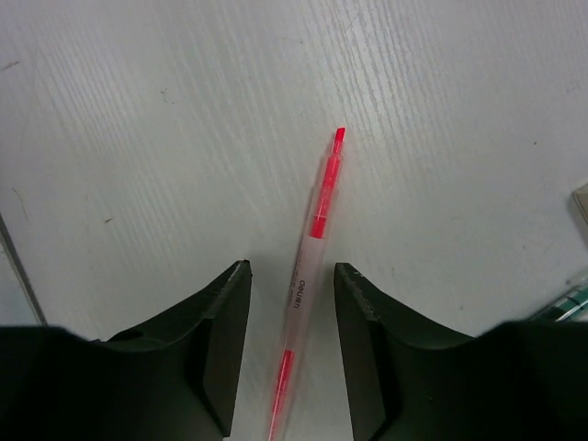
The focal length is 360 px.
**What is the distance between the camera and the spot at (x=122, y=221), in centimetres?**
Somewhere near 15.0 cm.

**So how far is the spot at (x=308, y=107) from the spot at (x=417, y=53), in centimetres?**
Estimated: 4.9 cm.

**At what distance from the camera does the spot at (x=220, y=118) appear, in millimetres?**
It's roughly 146 mm from the lens.

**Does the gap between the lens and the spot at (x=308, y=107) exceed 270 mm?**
no

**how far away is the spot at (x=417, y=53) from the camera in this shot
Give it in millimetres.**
Maybe 145 mm.

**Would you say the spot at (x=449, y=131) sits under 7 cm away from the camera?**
no

